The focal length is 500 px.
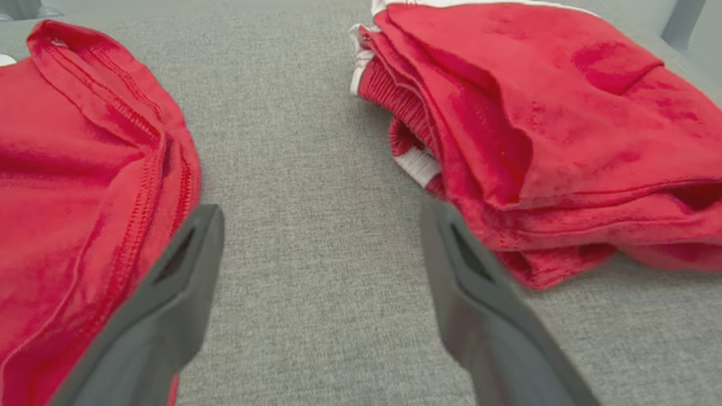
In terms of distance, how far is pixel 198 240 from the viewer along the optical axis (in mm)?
92

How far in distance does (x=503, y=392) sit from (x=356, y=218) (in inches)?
5.48

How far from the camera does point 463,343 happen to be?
0.090m

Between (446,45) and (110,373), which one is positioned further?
(446,45)

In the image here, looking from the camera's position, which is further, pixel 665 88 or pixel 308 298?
pixel 665 88

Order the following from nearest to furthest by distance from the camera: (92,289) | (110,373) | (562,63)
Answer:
(110,373)
(92,289)
(562,63)

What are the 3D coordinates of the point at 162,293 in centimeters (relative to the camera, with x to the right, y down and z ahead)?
(-3.2, 1.5, 7.9)

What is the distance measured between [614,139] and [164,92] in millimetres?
205

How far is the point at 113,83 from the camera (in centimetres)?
24.5

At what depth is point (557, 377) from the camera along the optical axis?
75 millimetres

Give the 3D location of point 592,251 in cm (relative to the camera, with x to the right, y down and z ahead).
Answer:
(8.3, 1.8, 19.1)

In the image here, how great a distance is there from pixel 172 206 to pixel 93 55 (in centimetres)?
14.6

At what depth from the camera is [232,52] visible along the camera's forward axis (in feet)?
0.974

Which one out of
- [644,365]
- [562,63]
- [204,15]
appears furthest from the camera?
[204,15]

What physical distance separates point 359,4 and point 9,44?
246 millimetres

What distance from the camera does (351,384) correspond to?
16.7 cm

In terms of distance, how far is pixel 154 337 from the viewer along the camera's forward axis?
0.072 m

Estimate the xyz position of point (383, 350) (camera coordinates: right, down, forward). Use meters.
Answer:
(0.007, 0.051, 0.175)

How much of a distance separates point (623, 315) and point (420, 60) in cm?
12.1

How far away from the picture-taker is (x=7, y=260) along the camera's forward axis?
0.162 meters

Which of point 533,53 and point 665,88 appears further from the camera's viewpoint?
point 665,88

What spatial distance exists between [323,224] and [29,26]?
29.5cm

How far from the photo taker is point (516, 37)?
241 mm
